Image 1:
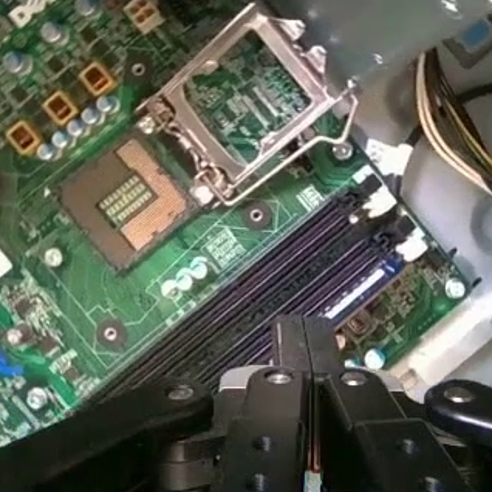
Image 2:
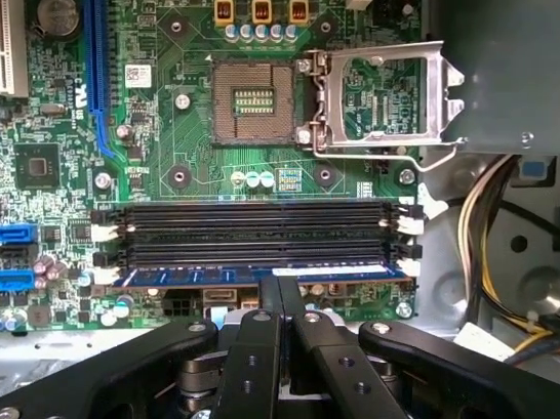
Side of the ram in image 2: left.
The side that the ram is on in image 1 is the right.
